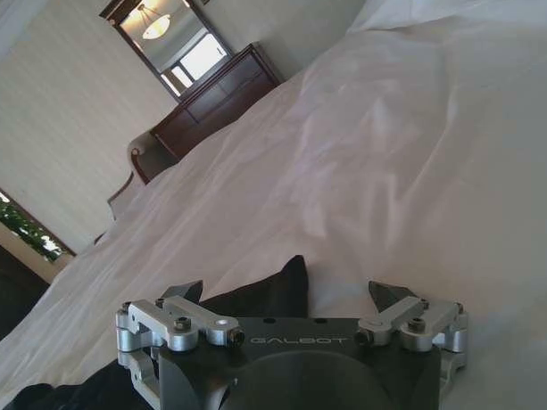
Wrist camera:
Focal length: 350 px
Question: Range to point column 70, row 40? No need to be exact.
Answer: 3.2m.

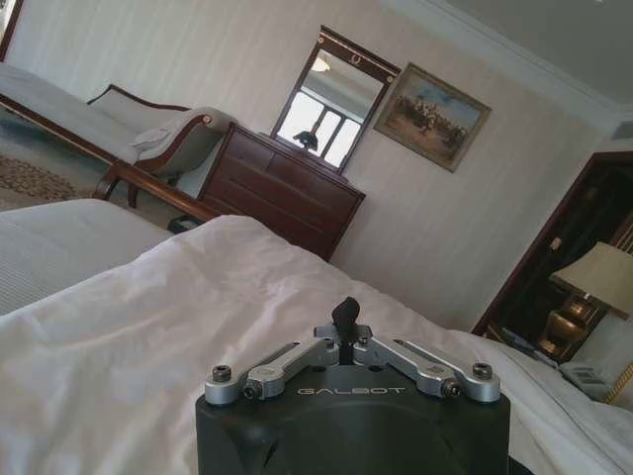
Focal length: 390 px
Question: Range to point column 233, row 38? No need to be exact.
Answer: 3.2m.

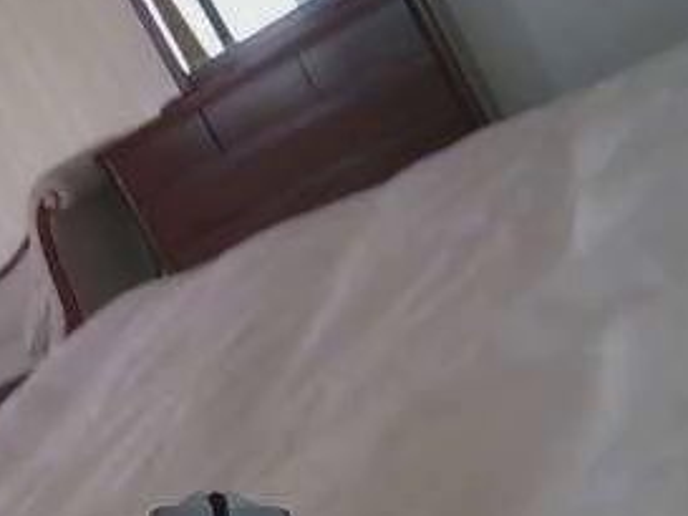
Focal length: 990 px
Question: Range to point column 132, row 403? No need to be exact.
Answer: 1.0m.

